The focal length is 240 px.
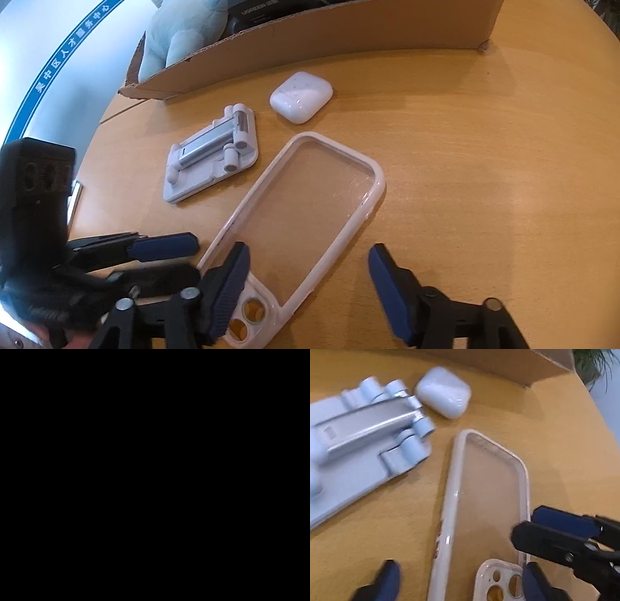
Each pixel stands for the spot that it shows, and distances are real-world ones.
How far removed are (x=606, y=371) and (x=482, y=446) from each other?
5.957 ft

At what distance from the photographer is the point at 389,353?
0.171m

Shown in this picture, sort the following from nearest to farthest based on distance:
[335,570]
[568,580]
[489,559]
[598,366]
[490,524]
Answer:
[335,570], [489,559], [490,524], [568,580], [598,366]

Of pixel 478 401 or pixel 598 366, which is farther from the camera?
pixel 598 366

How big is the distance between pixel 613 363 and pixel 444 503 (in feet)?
6.217

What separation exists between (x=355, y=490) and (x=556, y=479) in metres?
0.204

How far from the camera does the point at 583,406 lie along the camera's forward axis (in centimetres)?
48.1

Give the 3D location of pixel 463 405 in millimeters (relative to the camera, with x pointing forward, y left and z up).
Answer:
(169, 1, 50)

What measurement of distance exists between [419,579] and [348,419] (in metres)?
0.086

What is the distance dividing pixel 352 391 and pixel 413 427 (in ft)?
0.136

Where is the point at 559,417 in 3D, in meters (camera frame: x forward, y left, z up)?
(0.332, -0.137, 0.087)

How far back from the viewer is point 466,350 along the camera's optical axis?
194 mm

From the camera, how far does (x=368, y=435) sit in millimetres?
108

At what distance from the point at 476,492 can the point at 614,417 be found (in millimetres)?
1830

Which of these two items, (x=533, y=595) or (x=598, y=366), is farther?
(x=598, y=366)

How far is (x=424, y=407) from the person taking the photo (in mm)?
165

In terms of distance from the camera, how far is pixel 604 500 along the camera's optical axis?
32.4 cm

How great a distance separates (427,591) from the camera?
11.3 cm

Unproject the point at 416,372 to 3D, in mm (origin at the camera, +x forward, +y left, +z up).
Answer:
(180, 38, 82)

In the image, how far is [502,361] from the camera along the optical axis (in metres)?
0.220

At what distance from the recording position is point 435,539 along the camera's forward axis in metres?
0.130

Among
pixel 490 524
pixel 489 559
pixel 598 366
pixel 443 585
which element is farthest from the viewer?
pixel 598 366

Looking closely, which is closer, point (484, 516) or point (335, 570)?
point (335, 570)
